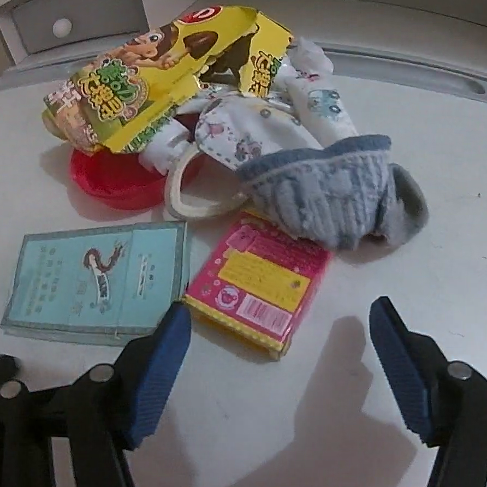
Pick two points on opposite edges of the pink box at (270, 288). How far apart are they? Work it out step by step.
Physical span ≈ 4.4 cm
Endpoints: (209, 257), (308, 308)
Apparent span = √((308 − 209)² + (308 − 257)²) = 111 px
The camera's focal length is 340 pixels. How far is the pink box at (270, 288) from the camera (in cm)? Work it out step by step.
Depth = focal length × physical span / apparent span = 340 × 4.4 / 111 = 13.5 cm
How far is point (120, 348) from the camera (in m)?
0.125
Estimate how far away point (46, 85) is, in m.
0.272
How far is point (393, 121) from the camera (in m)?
0.200
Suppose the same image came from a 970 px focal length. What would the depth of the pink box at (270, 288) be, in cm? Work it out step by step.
Depth = focal length × physical span / apparent span = 970 × 4.4 / 111 = 38.5 cm
